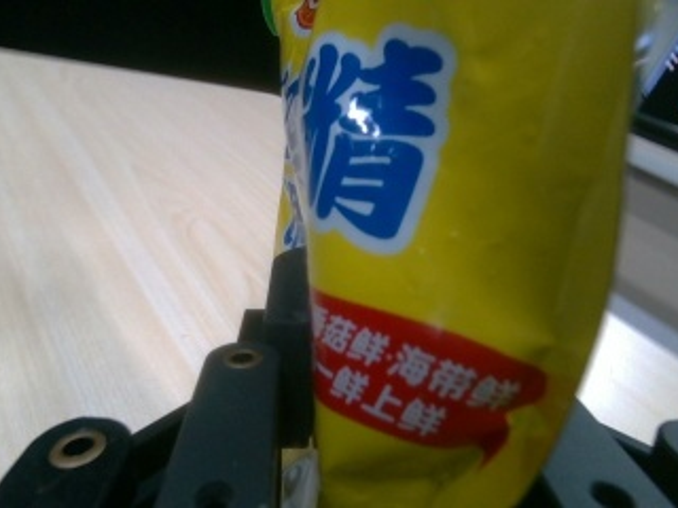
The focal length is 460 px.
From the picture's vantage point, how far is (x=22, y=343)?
193 millimetres

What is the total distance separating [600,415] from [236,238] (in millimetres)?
276

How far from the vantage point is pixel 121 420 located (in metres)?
0.183

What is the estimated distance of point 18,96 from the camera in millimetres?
400

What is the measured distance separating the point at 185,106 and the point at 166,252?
0.311 metres

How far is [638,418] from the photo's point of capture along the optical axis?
1.093 ft

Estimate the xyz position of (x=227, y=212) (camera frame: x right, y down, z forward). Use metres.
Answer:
(-0.089, -0.033, 0.361)

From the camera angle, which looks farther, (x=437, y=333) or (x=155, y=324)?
(x=155, y=324)

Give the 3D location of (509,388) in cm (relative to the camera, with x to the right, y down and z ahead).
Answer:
(1.9, 1.5, 5.4)

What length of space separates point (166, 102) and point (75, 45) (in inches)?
8.69

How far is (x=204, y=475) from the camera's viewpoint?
0.055m

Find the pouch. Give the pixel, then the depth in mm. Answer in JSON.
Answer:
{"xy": [450, 242], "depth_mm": 53}

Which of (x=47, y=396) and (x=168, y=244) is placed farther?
(x=168, y=244)

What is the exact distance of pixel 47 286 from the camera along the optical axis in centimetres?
22.7

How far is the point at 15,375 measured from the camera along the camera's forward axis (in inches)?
7.09

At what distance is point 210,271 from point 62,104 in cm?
27.3

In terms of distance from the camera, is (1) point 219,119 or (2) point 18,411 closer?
(2) point 18,411

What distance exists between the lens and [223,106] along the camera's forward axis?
585mm
